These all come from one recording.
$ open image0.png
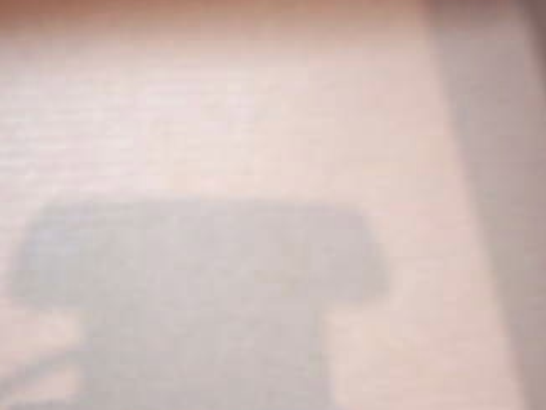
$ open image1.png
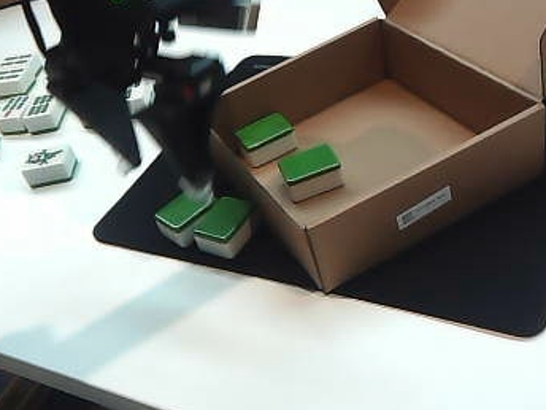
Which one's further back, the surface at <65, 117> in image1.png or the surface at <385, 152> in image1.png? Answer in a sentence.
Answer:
Of the surface at <65, 117> in image1.png and the surface at <385, 152> in image1.png, the one sitting further away is the surface at <65, 117> in image1.png.
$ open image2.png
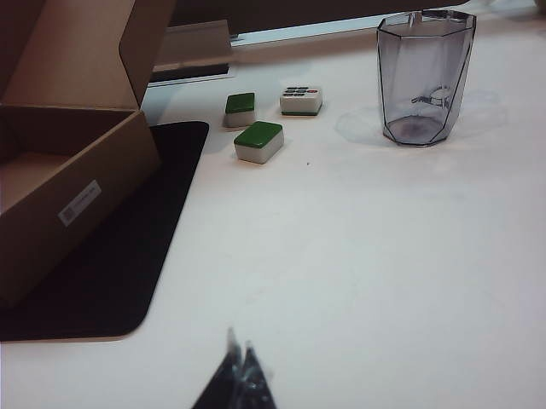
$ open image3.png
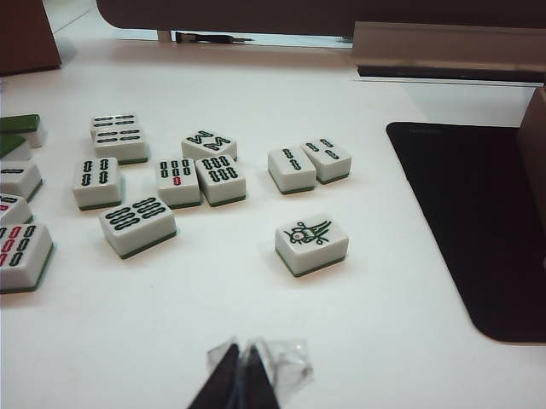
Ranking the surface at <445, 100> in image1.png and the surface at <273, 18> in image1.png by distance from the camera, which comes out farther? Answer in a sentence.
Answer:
For the surface at <445, 100> in image1.png versus the surface at <273, 18> in image1.png, the deeper object is the surface at <273, 18> in image1.png.
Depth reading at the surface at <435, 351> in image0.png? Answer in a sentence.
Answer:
By my estimate, the surface at <435, 351> in image0.png is 18.3 cm from the camera.
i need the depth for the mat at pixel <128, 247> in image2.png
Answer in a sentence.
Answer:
By my estimate, the mat at pixel <128, 247> in image2.png is 30.0 cm from the camera.
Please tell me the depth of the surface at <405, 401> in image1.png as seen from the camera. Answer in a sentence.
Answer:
Seen from the camera, the surface at <405, 401> in image1.png lies at a depth of 41.7 cm.
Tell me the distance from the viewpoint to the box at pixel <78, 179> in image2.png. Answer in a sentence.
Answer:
The depth at the box at pixel <78, 179> in image2.png is 29.4 cm.
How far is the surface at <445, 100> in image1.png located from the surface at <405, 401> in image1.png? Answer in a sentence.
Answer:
Between the surface at <445, 100> in image1.png and the surface at <405, 401> in image1.png, the distance is 27.7 cm.
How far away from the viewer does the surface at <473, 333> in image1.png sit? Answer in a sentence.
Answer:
The surface at <473, 333> in image1.png appears at a camera distance of 44.2 cm.
